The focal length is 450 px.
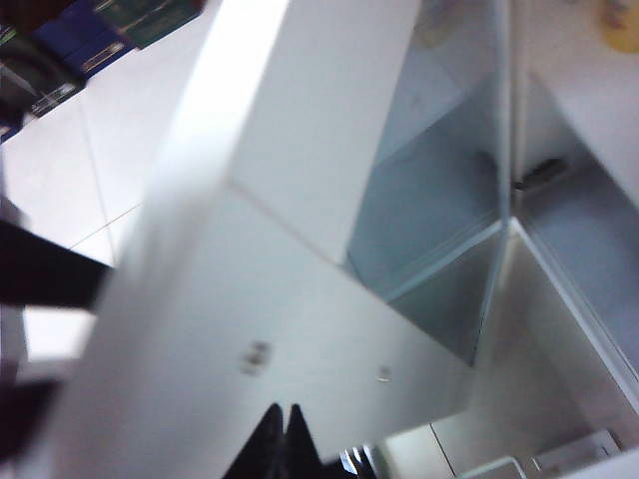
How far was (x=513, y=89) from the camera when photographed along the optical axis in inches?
20.75

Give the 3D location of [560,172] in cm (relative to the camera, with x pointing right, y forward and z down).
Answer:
(41.4, 80.3, -11.6)

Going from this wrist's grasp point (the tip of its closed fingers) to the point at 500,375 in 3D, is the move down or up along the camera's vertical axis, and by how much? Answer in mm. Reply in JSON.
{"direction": "down", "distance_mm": 219}

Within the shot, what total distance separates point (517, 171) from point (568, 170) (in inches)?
5.68

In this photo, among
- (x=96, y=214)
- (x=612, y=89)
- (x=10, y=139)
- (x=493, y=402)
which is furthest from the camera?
(x=10, y=139)

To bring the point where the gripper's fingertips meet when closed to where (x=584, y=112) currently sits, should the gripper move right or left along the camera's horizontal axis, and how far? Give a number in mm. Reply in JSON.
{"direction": "right", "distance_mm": 273}

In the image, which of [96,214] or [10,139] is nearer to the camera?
[96,214]

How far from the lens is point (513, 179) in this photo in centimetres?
74.8

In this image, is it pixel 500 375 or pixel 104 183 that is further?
pixel 104 183

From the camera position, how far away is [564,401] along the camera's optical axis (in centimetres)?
78.8

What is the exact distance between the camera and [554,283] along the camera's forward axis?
2.685 ft

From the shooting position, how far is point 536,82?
20.18 inches

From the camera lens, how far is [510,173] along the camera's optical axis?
0.723 meters

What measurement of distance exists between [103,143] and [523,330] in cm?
118.7

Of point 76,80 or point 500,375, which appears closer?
point 500,375

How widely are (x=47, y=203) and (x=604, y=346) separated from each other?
1.413 m

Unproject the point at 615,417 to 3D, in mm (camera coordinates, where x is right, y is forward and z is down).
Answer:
(478, 748, 296)

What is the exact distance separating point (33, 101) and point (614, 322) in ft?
5.168

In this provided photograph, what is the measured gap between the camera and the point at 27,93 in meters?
1.327

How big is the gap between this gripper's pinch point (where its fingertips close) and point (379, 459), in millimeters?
884

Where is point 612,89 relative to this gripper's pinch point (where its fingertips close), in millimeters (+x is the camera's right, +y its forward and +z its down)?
(299, 364, -187)

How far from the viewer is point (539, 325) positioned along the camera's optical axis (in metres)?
0.841

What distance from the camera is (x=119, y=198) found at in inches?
48.21

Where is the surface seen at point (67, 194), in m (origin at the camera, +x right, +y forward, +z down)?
(-0.732, 1.297, -0.125)

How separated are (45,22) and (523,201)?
1.252 meters

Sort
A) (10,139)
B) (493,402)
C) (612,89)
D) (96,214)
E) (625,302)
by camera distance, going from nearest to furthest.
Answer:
1. (612,89)
2. (625,302)
3. (493,402)
4. (96,214)
5. (10,139)

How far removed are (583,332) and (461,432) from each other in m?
0.282
